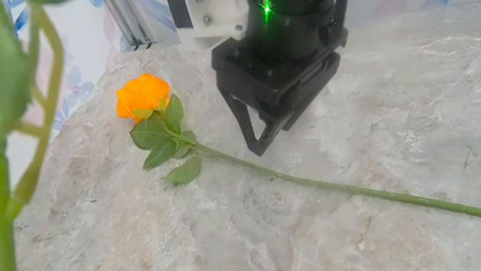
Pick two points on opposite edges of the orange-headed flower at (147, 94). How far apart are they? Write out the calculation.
True span ≈ 7.7 cm
Edge pixels: (117, 110), (168, 84)
Span in the image = sqrt((168 - 117)^2 + (110 - 84)^2) = 57 px
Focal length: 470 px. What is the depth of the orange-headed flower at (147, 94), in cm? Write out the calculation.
Depth = focal length * true span / span in the image = 470 * 7.7 / 57 = 63.5 cm
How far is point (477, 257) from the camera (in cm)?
36.4
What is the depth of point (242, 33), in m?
0.373
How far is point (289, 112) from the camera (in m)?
0.369
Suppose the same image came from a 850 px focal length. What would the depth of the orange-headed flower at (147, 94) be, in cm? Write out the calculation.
Depth = focal length * true span / span in the image = 850 * 7.7 / 57 = 114.8 cm
